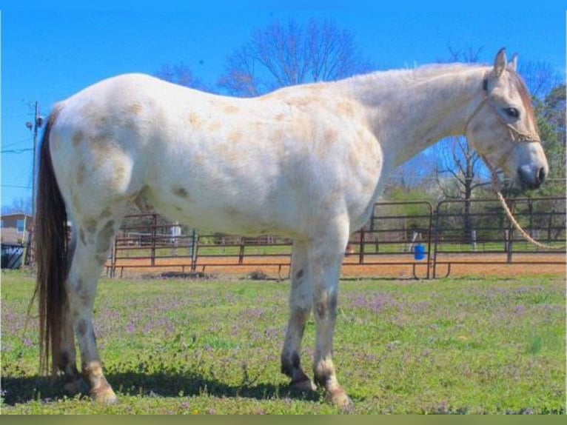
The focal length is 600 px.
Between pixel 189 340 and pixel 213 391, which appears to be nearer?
pixel 213 391

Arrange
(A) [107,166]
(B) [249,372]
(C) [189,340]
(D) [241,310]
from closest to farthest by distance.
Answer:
1. (A) [107,166]
2. (B) [249,372]
3. (C) [189,340]
4. (D) [241,310]

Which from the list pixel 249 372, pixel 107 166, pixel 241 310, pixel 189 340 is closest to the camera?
pixel 107 166

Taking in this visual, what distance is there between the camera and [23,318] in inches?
336

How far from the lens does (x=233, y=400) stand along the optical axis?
4148mm

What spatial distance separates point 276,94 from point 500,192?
209 cm

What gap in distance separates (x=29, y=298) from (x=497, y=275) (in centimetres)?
1189

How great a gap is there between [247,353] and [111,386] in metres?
1.62

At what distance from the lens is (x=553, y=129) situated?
2777 cm

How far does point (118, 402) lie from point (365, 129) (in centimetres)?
268

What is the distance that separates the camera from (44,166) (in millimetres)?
4551

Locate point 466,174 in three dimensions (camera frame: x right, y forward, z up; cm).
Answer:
(778, 2555, 162)

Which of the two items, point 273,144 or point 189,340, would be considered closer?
point 273,144

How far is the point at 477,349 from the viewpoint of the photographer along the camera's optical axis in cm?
622

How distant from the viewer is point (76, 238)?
14.7 feet

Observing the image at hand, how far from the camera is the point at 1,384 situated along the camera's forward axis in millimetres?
4570

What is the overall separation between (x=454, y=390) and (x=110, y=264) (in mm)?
18844

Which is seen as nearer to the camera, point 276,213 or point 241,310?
point 276,213

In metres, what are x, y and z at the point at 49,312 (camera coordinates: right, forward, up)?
(-1.72, 4.43, -0.74)

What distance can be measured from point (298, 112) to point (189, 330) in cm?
371

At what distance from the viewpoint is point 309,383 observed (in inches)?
185

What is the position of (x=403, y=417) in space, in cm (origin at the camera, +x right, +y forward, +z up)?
(52, 259, -89)

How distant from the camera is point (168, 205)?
14.4 feet
